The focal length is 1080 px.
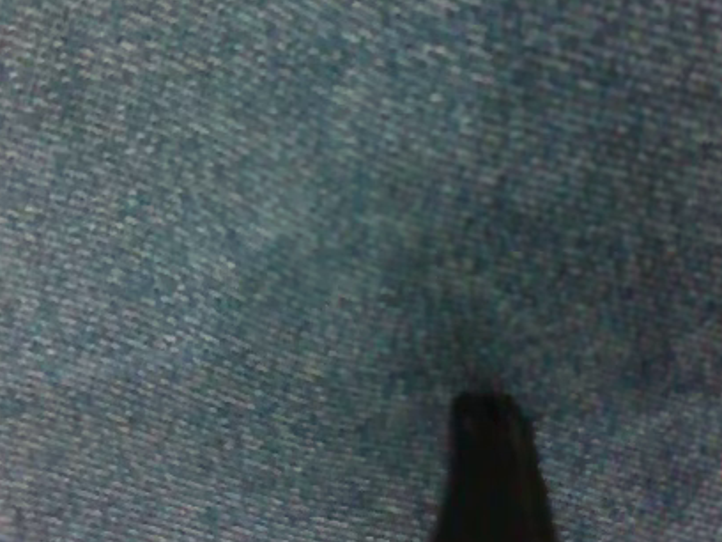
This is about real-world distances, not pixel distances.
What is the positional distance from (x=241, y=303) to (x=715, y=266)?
52mm

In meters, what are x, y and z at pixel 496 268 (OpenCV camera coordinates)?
(0.015, 0.000, 0.120)

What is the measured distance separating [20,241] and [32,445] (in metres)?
0.025

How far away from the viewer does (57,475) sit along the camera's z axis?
127 mm

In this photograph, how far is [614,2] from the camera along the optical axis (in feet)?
0.362

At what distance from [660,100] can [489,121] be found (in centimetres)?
1.8

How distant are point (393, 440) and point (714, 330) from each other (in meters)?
0.038

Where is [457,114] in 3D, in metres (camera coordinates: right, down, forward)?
(0.010, -0.017, 0.114)

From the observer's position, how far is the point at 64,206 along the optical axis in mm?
116

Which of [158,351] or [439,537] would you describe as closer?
[439,537]

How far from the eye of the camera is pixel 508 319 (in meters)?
0.122

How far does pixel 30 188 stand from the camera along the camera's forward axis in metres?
0.115

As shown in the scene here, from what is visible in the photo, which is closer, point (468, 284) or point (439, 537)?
point (439, 537)

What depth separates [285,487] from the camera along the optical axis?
129 mm

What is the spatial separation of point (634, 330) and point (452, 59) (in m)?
0.037

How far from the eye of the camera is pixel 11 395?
0.124 meters

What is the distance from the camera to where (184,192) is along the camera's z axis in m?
0.116

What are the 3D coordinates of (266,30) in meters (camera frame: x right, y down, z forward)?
(-0.010, -0.025, 0.110)

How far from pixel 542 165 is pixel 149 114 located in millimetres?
42

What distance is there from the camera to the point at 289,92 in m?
0.112
